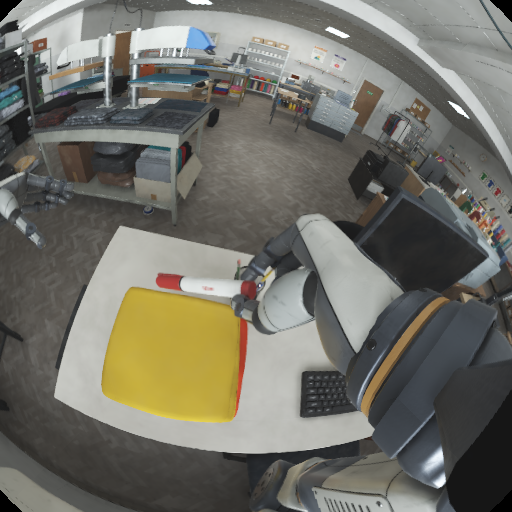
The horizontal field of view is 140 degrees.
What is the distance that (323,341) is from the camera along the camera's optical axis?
3.26 inches

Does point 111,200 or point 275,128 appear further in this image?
point 275,128

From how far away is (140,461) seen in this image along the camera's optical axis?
624 mm

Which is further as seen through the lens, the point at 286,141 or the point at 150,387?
the point at 286,141

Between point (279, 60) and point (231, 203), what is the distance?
6.460 metres

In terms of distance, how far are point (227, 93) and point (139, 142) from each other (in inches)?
179.72

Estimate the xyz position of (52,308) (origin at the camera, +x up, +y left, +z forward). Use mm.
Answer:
(-368, 1425, 934)

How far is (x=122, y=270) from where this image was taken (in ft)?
1.777

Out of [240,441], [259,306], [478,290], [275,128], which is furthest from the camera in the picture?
[275,128]

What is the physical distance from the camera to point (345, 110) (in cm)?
365.3

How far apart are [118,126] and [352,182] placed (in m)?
3.099

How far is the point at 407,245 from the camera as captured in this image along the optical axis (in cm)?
40.5

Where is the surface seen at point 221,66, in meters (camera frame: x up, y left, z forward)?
(5.739, 1.045, 4.426)

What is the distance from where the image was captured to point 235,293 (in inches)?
7.45

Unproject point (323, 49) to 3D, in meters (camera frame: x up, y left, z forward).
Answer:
(6.568, -2.147, 4.060)

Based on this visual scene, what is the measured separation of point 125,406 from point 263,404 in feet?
1.139

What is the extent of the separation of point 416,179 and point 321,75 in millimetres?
5386

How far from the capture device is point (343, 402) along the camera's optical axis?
456 millimetres

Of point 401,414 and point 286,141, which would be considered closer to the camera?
point 401,414

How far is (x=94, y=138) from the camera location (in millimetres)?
926

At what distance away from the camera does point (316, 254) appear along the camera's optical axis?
0.103m

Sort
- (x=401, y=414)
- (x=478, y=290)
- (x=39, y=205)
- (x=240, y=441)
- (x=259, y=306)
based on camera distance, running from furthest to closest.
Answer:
(x=478, y=290)
(x=240, y=441)
(x=39, y=205)
(x=259, y=306)
(x=401, y=414)

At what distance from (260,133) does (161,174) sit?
2.622 metres
